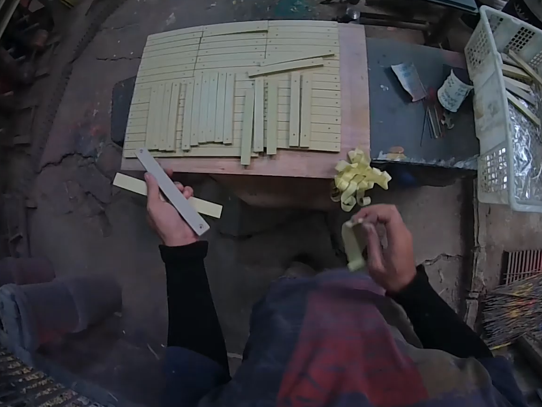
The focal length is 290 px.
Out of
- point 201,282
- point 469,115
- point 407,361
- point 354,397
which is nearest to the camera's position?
point 354,397

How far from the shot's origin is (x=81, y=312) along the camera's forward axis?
128.8 centimetres

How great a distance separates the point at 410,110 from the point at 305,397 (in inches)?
24.80

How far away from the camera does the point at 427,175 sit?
1030 millimetres

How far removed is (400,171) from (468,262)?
2.209ft

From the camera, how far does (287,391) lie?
0.676ft

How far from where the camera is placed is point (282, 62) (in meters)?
0.618

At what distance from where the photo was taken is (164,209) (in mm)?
383

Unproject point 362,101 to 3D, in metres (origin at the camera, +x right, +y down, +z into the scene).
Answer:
(0.207, -0.230, 0.601)

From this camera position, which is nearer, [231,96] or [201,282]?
[201,282]

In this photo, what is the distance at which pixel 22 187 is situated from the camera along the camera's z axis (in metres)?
1.891

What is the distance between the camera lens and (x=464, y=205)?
1271 mm

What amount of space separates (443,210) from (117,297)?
2019mm

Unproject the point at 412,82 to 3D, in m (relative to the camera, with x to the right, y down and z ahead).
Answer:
(0.337, -0.285, 0.581)

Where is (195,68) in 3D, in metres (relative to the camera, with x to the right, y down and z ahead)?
(-0.195, -0.339, 0.656)

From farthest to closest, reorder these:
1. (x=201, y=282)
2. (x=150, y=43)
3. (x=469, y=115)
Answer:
(x=150, y=43) > (x=469, y=115) > (x=201, y=282)

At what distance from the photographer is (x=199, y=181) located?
1507 mm

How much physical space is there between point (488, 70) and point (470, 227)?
3.388 feet

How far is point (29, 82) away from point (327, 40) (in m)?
3.095

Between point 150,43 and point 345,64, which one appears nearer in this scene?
point 345,64

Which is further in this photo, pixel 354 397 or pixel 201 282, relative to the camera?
pixel 201 282

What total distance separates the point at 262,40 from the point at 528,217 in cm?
172.9

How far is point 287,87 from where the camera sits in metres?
0.615
